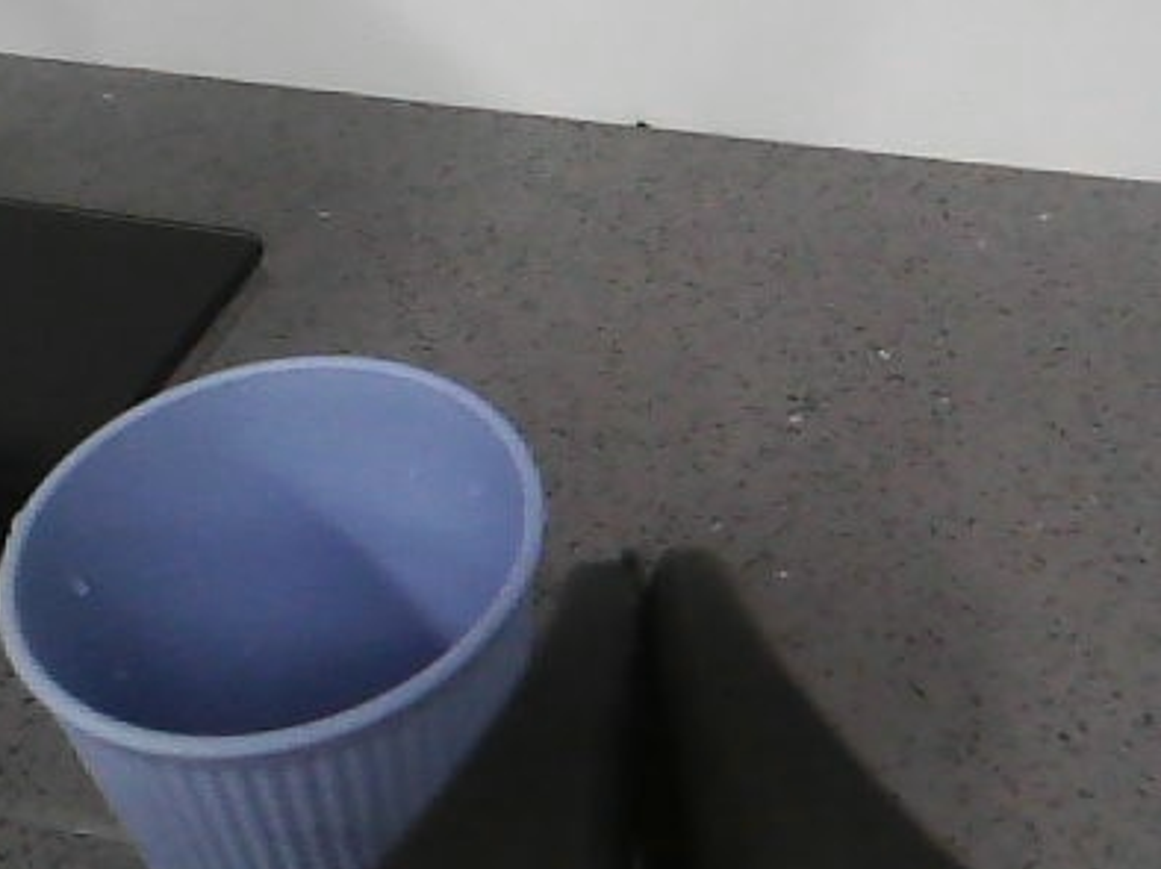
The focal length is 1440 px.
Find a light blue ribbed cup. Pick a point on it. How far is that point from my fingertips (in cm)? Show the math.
Where the fingertips would meet: at (665, 664), depth ≈ 11.7 cm
Light blue ribbed cup: at (263, 584), depth ≈ 26.9 cm
Forward = object depth - fingertip depth = 26.9 - 11.7 = 15.2 cm
Right of the fingertips ≈ -7.4 cm
Down from the fingertips ≈ 2.6 cm
Straight-line distance = √(forward² + right² + down²) = √(15.2² + (-7.4)² + 2.6²) = 17.1 cm
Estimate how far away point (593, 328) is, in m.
0.44
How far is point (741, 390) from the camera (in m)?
0.41
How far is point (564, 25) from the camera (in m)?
0.51
